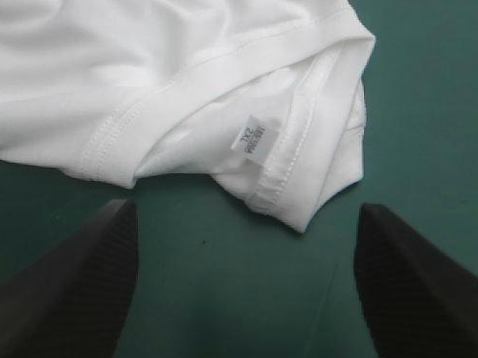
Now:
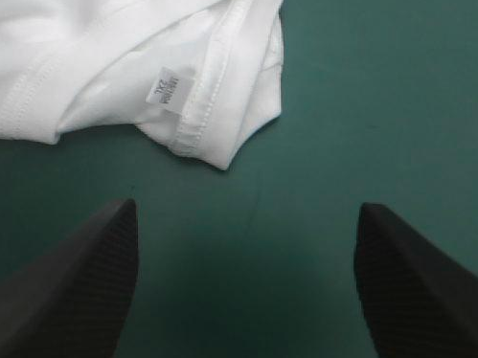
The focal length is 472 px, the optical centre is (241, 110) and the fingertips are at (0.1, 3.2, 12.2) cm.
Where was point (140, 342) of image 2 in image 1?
out of view
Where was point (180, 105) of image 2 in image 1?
[264, 156]
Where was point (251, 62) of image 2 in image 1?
[335, 120]
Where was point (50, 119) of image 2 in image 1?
[130, 162]
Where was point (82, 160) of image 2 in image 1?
[156, 208]
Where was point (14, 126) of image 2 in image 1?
[95, 167]
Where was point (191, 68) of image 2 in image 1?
[276, 120]
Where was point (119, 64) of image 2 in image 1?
[202, 113]
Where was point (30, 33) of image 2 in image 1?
[120, 78]
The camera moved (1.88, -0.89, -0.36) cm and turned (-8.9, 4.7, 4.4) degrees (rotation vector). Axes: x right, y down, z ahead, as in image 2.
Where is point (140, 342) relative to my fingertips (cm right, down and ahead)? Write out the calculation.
In image 1: out of view, so can't triangulate
Estimated depth ≈ 19.7 cm
Right of the camera = (x - centre x) · depth / focal length = (140 - 241) · 19.7 / 472 = -4.2 cm
Down from the camera = (y - centre y) · depth / focal length = (342 - 110) · 19.7 / 472 = 9.7 cm
From the fingertips = (right, down, depth) - fingertips = (-4.2, 9.7, 19.7) - (0.1, 3.2, 12.2) = (-4.3, 6.5, 7.5) cm
Would closing now pinch that exact spot? no
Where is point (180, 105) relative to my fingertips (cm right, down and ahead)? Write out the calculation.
In image 1: (264, 156)
Lens distortion: small
With the camera's turn undone = (264, 156) rotated by (8.9, -4.7, -4.4) degrees = (226, 82)
Parallax in x = 226 - 180 = 46 px
Pixels from centre = 226 - 241 = -15 px
Depth = (focal length · move right - pixels from centre · move ahead) / parallax = (472 · 1.88 - (-15) · (-0.36)) / 46 = (887.36 - 5.4) / 46 = 881.96 / 46 = 19.2 cm
Right of the camera = (x - centre x) · depth / focal length = (180 - 241) · 19.2 / 472 = -2.5 cm
Down from the camera = (y - centre y) · depth / focal length = (105 - 110) · 19.2 / 472 = -0.2 cm
From the fingertips = (right, down, depth) - fingertips = (-2.5, -0.2, 19.2) - (0.1, 3.2, 12.2) = (-2.6, -3.4, 7.0) cm
Would closing now pinch that exact spot? no
